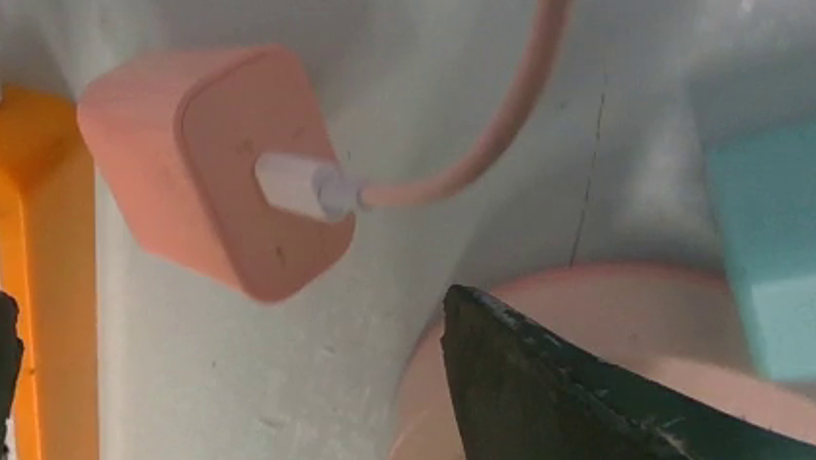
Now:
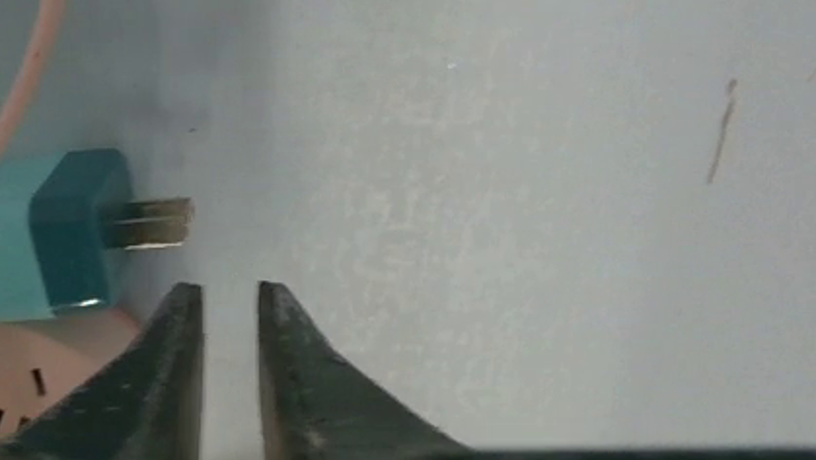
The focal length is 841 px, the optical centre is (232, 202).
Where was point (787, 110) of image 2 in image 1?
out of view
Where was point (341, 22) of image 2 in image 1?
out of view
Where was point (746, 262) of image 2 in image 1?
out of view
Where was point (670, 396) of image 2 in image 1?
out of view
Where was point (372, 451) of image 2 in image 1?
on the gripper
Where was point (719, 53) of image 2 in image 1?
out of view
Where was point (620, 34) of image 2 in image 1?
out of view
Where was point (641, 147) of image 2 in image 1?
out of view
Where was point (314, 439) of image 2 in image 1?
on the gripper
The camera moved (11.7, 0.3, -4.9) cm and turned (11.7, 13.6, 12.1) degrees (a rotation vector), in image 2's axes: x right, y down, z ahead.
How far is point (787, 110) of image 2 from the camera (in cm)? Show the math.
Match in image 1: out of view, so can't triangulate
Estimated depth ≈ 19.8 cm
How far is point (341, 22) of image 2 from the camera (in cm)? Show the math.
Match in image 1: out of view, so can't triangulate
Estimated depth ≈ 19.4 cm
